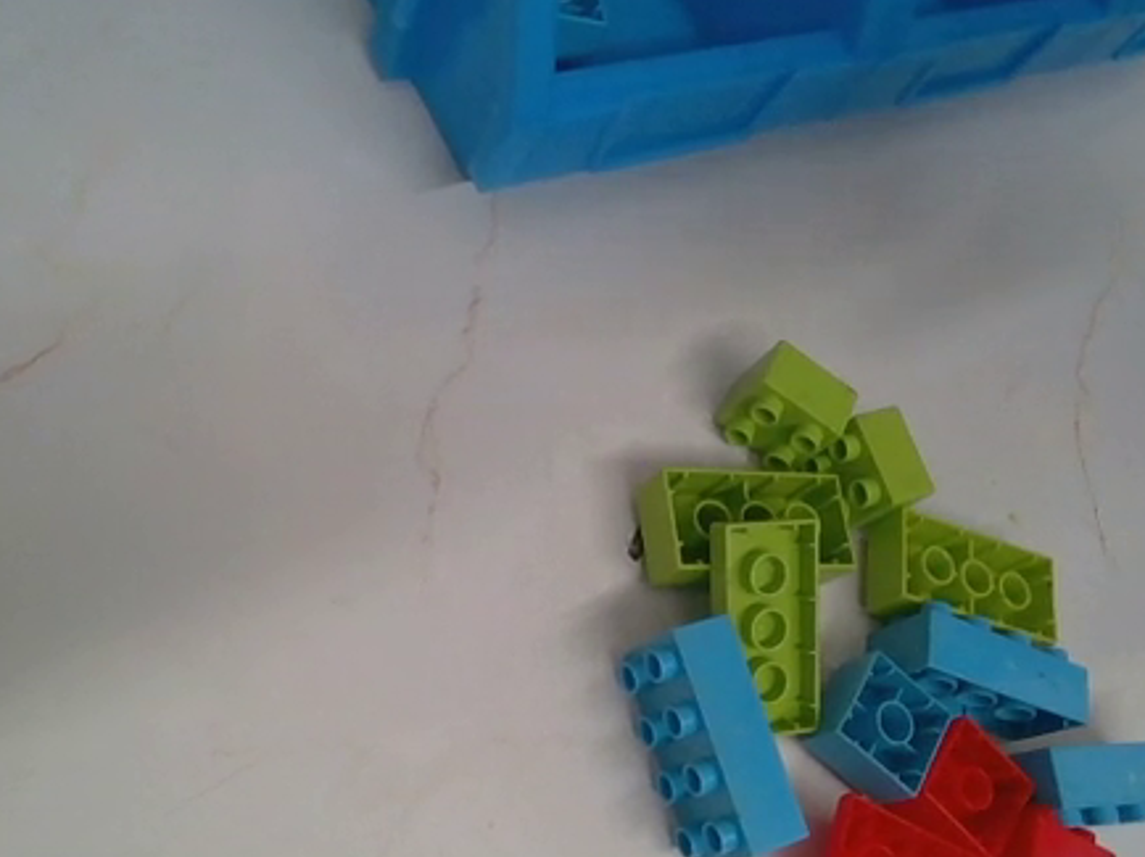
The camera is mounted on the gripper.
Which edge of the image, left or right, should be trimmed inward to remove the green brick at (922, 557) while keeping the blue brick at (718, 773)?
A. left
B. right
B
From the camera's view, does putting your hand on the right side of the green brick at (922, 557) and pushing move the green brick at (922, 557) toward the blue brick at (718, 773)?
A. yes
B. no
A
